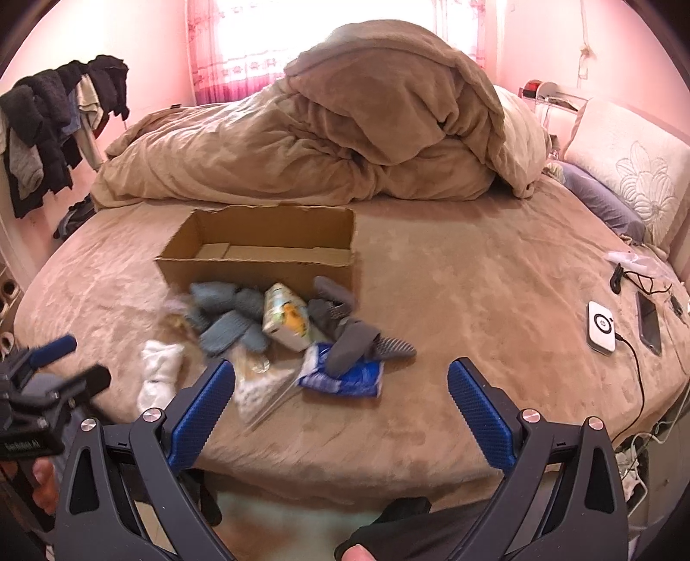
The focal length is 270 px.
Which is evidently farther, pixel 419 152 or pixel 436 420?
pixel 419 152

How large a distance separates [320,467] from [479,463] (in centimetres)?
15.2

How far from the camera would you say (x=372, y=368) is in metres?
0.228

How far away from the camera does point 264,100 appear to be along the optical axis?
0.596 meters

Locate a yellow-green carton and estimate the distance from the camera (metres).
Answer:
[286,322], 0.242 metres

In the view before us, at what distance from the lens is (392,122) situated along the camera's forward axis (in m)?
0.371

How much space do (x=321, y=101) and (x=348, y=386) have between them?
1.458 ft

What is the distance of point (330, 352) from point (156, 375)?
190 millimetres

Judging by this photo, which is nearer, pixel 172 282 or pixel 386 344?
pixel 386 344

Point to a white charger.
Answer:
(600,327)

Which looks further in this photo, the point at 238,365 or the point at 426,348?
the point at 426,348

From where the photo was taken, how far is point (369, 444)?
0.208 meters

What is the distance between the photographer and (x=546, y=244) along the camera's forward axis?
0.421 m

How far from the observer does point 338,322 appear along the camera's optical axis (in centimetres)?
26.5

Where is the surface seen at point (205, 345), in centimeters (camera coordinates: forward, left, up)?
(22.1, 12.7, -5.9)

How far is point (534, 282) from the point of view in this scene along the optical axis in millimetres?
341

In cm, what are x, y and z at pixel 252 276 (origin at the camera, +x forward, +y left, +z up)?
(28.2, 9.8, 0.7)

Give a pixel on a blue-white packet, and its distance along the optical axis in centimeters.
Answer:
(348, 378), 21.7 centimeters

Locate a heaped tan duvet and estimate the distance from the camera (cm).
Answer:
[345,129], 44.1 cm

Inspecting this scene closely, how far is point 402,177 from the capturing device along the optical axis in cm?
50.6

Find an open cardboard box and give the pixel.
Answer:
[258,255]

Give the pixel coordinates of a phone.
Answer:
(648,322)

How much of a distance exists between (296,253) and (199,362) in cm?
20.6
